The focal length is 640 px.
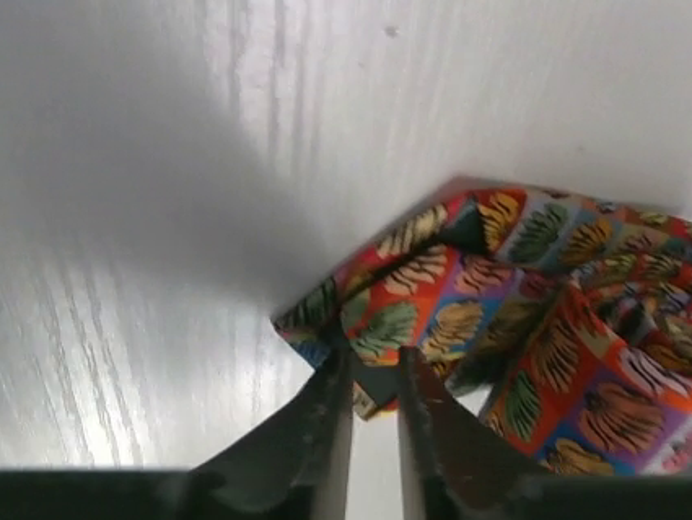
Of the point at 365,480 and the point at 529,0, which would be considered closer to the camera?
the point at 529,0

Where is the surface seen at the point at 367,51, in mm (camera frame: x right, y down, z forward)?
(4, -37, 112)

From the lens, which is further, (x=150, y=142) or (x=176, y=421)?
(x=176, y=421)

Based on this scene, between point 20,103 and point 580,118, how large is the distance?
0.385 feet

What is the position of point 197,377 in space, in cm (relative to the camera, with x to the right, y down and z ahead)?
(-3.3, 2.6, 14.4)

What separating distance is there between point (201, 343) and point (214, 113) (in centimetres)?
5.3

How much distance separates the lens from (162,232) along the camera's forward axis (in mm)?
116

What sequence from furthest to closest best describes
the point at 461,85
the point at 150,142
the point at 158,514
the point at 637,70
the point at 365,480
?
1. the point at 365,480
2. the point at 637,70
3. the point at 461,85
4. the point at 150,142
5. the point at 158,514

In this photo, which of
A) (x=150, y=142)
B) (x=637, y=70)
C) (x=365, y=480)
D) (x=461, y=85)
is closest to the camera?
(x=150, y=142)

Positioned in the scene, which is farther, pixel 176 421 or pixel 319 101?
pixel 176 421

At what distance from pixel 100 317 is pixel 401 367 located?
0.195ft

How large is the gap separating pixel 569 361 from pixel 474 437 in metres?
0.069

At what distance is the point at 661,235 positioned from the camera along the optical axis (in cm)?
18.2

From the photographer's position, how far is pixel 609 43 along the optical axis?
0.452 feet

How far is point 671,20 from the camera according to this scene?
0.142m

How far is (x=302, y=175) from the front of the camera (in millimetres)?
123

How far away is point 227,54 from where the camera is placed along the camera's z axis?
0.101 meters

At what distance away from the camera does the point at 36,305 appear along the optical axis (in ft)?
0.372

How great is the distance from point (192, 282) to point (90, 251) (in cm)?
2.1

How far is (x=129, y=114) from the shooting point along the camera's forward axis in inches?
3.94

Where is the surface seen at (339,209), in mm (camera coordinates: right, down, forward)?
(-1, -11, 132)

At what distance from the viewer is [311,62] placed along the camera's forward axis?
0.357ft

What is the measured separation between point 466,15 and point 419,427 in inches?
2.95
